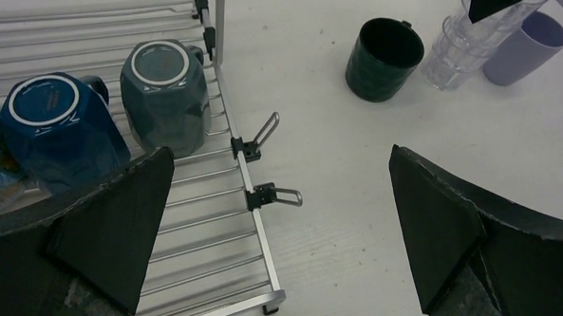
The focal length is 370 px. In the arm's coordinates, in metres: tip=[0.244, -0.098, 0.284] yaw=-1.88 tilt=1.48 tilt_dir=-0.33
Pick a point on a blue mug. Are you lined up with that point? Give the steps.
Blue mug: at (61, 133)
Spot straight below the gripper: (244, 292)
Error right in the image ≈ -0.146 m
Error up in the image ≈ 0.078 m
Image right, in the arm's axes = (cos(yaw), sin(yaw)) = (cos(-1.88), sin(-1.88)) = (-0.304, -0.953)
Image up, in the arm's axes = (-sin(yaw), cos(yaw)) = (0.953, -0.304)
Move = error right × image right + error up × image up = -0.146 × (-0.304, -0.953) + 0.078 × (0.953, -0.304) = (0.119, 0.115) m
Goal = tip + move = (0.244, -0.098) + (0.119, 0.115) = (0.363, 0.017) m
Length of the move = √(0.119² + 0.115²) = 0.165 m
Lined up (within 0.02 m)? 0.165 ≥ 0.02, so no
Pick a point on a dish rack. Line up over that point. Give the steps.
Dish rack: at (211, 272)
Spot straight below the gripper: (244, 292)
Error right in the image ≈ -0.033 m
Error up in the image ≈ 0.019 m
Image right, in the arm's axes = (cos(yaw), sin(yaw)) = (cos(-1.88), sin(-1.88)) = (-0.304, -0.953)
Image up, in the arm's axes = (-sin(yaw), cos(yaw)) = (0.953, -0.304)
Move = error right × image right + error up × image up = -0.033 × (-0.304, -0.953) + 0.019 × (0.953, -0.304) = (0.028, 0.026) m
Goal = tip + move = (0.244, -0.098) + (0.028, 0.026) = (0.272, -0.072) m
Length of the move = √(0.028² + 0.026²) = 0.038 m
Already lined up (within 0.02 m)? 0.038 ≥ 0.02, so no
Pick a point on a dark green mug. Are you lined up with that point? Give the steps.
Dark green mug: at (388, 50)
Spot straight below the gripper: (244, 292)
Error right in the image ≈ 0.183 m
Error up in the image ≈ 0.319 m
Image right, in the arm's axes = (cos(yaw), sin(yaw)) = (cos(-1.88), sin(-1.88)) = (-0.304, -0.953)
Image up, in the arm's axes = (-sin(yaw), cos(yaw)) = (0.953, -0.304)
Move = error right × image right + error up × image up = 0.183 × (-0.304, -0.953) + 0.319 × (0.953, -0.304) = (0.248, -0.271) m
Goal = tip + move = (0.244, -0.098) + (0.248, -0.271) = (0.492, -0.369) m
Length of the move = √(0.248² + (-0.271)²) = 0.367 m
Lined up (within 0.02 m)? 0.367 ≥ 0.02, so no
